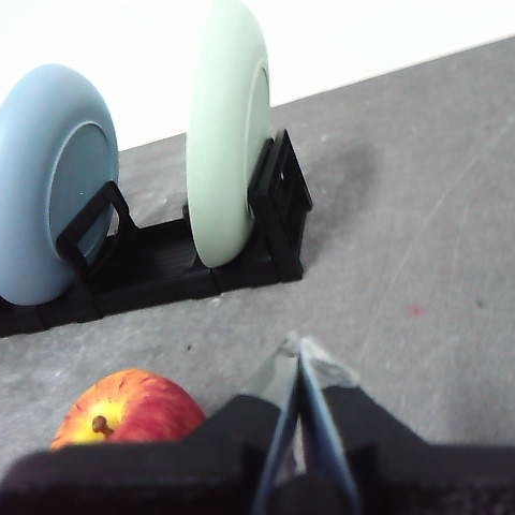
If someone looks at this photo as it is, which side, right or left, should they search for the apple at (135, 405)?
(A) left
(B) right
A
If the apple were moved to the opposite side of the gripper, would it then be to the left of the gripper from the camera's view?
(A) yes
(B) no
B
